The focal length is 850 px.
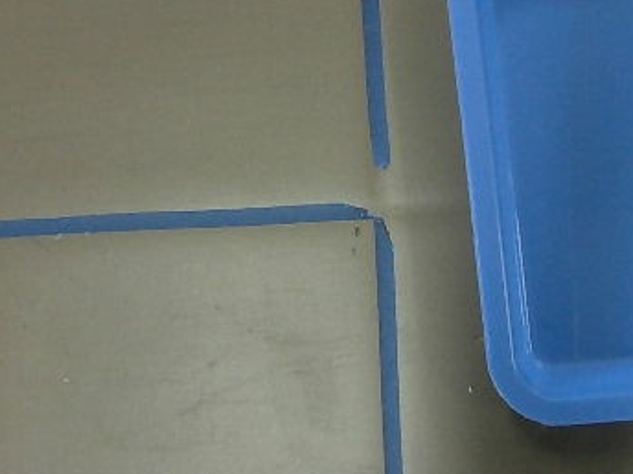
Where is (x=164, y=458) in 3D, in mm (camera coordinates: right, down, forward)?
(-85, 126, 509)

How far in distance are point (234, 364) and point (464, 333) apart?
0.132 meters

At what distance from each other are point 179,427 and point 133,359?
0.047 meters

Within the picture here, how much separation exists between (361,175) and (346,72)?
58 mm

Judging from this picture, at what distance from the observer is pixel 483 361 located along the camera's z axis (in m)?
0.473

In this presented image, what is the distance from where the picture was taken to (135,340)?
0.507 m

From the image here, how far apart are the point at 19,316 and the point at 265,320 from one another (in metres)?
0.144

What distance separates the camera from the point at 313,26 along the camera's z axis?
0.475 metres

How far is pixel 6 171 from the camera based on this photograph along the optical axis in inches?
20.17

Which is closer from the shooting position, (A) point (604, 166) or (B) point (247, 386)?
(A) point (604, 166)

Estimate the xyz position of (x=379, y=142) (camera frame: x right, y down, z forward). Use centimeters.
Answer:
(3.5, -5.3, 47.3)

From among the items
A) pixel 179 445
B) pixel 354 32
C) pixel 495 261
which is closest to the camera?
pixel 495 261

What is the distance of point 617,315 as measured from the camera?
0.458m

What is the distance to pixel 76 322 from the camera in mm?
512

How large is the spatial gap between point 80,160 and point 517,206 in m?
0.250

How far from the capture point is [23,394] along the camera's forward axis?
1.709ft

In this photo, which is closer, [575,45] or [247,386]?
[575,45]

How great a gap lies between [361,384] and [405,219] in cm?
9.7

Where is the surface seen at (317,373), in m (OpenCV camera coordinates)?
(0.001, 0.077, 0.490)

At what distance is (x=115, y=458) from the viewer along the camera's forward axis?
20.25 inches

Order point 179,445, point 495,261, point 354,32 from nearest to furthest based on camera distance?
point 495,261
point 354,32
point 179,445

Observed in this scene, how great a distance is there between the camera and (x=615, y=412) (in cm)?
43.3

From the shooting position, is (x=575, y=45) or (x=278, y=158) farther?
(x=278, y=158)
